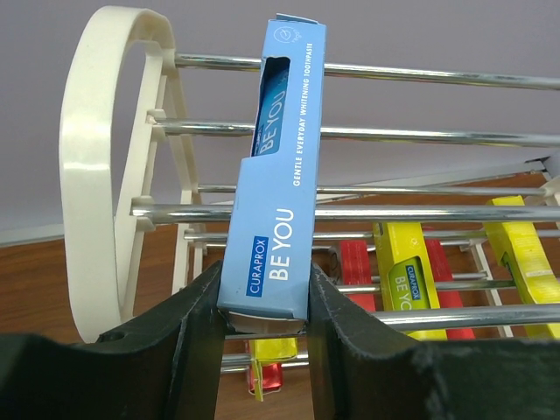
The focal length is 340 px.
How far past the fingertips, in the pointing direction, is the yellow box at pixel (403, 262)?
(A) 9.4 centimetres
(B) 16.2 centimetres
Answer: A
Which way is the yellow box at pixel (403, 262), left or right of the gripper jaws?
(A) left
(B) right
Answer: B
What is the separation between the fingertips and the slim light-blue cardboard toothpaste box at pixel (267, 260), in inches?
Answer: 0.8 inches.
